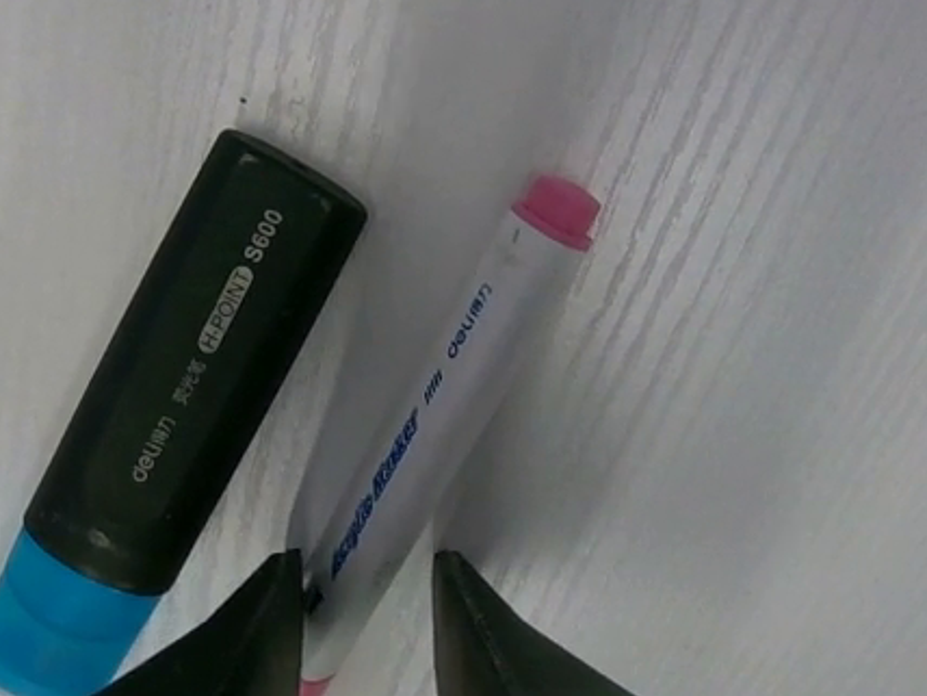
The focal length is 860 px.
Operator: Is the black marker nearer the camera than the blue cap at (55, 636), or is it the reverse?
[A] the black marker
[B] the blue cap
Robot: [A]
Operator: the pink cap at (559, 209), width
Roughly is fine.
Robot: 1 cm.
